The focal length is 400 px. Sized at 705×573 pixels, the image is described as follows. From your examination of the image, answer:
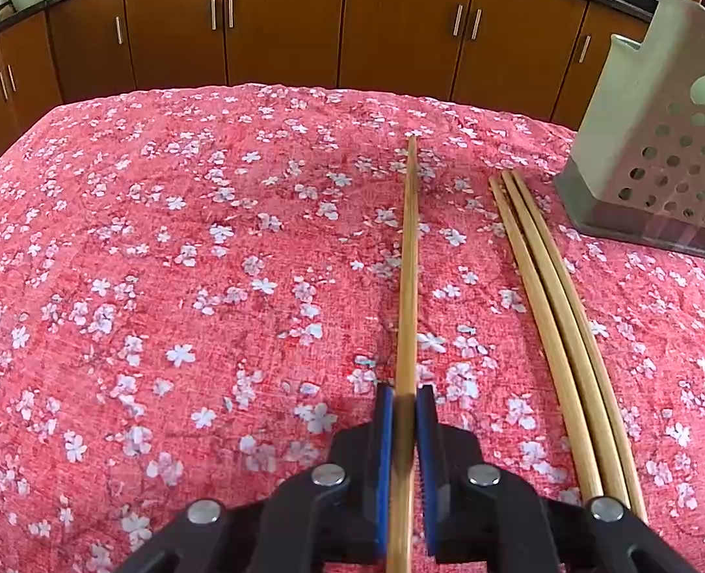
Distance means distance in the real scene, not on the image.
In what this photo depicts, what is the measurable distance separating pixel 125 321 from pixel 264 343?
0.06 m

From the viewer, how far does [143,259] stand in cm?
16.7

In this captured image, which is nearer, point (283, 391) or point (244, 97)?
point (283, 391)

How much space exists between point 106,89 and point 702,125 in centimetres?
168.5

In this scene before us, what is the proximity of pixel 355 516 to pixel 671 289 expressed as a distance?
21.2cm

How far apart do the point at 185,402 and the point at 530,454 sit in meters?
0.12

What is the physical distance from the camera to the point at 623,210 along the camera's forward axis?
0.18 metres

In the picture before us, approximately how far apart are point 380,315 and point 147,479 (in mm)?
104

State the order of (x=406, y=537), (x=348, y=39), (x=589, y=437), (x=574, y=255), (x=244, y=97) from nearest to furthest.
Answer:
(x=406, y=537) < (x=589, y=437) < (x=574, y=255) < (x=244, y=97) < (x=348, y=39)

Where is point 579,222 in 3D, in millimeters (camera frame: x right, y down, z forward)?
(126, -37, 197)

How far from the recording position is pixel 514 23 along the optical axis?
38.54 inches

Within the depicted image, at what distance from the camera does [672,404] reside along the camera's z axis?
12.6 cm

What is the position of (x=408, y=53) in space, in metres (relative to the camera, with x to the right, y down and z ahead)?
(0.155, -0.743, 1.107)

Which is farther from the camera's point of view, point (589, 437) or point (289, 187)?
point (289, 187)

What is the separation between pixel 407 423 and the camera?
0.11 m

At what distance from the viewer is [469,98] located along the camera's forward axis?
1.21 m

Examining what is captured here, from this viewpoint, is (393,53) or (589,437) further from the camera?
(393,53)

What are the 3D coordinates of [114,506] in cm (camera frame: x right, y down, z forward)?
(-8.0, 6.9, 9.8)

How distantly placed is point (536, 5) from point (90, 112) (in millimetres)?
1240

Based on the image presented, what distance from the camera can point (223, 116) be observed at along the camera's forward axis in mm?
257

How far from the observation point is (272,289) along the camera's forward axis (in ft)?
0.52

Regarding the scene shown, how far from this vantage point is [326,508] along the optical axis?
6.6cm

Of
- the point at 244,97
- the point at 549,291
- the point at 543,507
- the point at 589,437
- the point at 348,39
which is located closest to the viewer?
the point at 543,507
